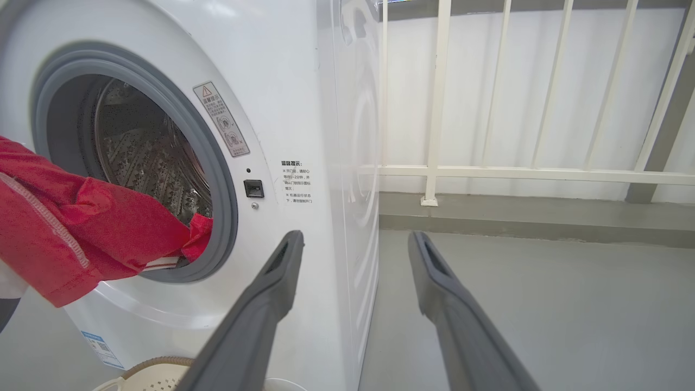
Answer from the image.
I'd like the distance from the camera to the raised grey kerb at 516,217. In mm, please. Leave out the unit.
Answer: 964
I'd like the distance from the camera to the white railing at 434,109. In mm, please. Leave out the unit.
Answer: 944
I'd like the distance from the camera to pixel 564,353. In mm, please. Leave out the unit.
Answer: 543
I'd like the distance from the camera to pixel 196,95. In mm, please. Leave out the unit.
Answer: 275
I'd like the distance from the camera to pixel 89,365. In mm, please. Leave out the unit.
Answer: 583
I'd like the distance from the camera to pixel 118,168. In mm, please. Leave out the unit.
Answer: 482
